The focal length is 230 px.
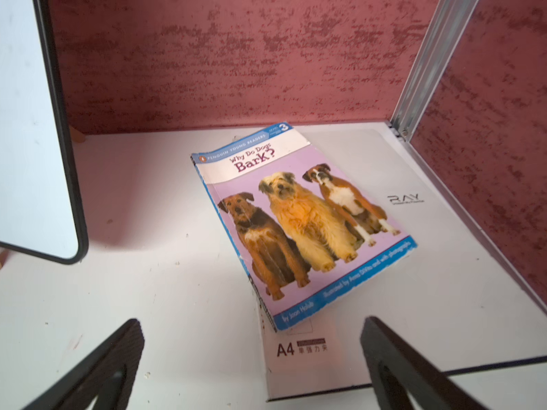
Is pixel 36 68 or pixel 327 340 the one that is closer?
pixel 36 68

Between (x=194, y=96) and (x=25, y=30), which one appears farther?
(x=194, y=96)

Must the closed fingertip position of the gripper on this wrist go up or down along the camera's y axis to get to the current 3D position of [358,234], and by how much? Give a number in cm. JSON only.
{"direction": "up", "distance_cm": 2.3}

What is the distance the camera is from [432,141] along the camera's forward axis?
1.384 ft

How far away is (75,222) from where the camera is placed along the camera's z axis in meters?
0.156

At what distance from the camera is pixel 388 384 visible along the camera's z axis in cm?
8.7

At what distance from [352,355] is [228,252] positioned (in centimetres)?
13.6

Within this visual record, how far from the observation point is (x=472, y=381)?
0.615 ft

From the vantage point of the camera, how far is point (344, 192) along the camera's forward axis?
266 millimetres

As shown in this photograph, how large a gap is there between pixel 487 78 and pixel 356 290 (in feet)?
1.058

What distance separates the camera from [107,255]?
0.232 metres

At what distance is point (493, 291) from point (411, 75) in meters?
0.341

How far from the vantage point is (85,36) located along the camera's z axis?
0.313 metres

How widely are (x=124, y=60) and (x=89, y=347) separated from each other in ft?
1.236

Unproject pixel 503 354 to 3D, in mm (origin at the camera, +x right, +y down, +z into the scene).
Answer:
(171, 105, 196)

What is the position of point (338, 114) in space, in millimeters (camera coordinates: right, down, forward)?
(122, -163, 456)

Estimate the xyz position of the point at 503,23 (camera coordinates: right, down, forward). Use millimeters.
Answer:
(273, -204, 306)

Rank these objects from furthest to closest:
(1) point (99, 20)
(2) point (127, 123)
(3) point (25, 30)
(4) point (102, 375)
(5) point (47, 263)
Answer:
(2) point (127, 123), (1) point (99, 20), (5) point (47, 263), (3) point (25, 30), (4) point (102, 375)

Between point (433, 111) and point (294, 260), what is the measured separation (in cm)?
37.5

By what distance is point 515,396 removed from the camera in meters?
0.184

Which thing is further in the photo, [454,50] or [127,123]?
[127,123]

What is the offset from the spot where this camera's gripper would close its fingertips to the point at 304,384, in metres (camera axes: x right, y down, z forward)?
(0.030, 0.066, 0.068)

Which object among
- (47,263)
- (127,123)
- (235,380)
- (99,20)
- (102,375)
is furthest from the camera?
(127,123)

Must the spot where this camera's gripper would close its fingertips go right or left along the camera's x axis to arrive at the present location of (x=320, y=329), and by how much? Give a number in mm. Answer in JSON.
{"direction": "right", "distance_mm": 46}

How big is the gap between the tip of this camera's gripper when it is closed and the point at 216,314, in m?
0.124

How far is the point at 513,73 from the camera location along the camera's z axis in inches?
11.77

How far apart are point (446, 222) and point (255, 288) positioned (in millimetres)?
225
